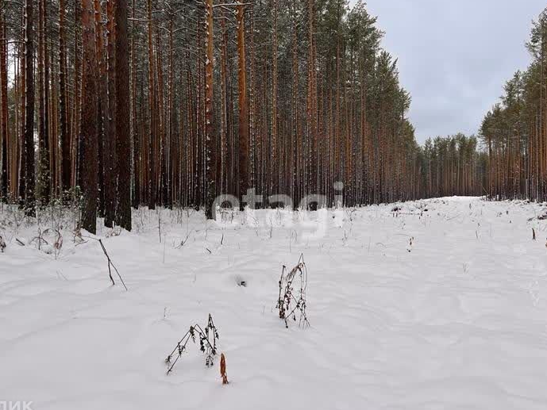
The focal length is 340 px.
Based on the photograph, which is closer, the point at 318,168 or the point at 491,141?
the point at 318,168

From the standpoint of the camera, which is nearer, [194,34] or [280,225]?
[280,225]

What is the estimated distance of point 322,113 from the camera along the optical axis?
22110mm

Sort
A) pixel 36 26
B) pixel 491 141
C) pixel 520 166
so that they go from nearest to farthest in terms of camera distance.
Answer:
pixel 36 26 < pixel 520 166 < pixel 491 141

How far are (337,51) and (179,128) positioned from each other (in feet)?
41.1

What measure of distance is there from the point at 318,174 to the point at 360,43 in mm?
10631

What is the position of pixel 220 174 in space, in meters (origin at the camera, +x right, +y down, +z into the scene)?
(-2.65, -1.54, 17.26)

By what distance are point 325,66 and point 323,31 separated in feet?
9.18

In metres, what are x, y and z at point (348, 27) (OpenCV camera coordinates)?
(5.05, -12.01, 23.44)

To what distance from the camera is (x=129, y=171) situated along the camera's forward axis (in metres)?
7.38

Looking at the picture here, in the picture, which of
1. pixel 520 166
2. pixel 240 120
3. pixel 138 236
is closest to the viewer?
pixel 138 236

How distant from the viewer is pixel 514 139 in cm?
3938

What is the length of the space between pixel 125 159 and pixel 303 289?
203 inches

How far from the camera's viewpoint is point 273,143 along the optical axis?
1758 cm

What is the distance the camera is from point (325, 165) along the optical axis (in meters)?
24.4

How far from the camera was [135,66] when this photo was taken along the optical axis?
1599cm

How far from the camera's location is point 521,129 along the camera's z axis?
1421 inches

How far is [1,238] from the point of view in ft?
14.1

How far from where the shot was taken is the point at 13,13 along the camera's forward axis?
13774 mm

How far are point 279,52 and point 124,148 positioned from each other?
14078 mm

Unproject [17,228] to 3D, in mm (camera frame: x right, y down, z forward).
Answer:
(-4372, 409, 5935)

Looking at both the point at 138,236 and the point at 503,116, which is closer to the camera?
the point at 138,236

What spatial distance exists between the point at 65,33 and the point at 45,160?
13.5 ft
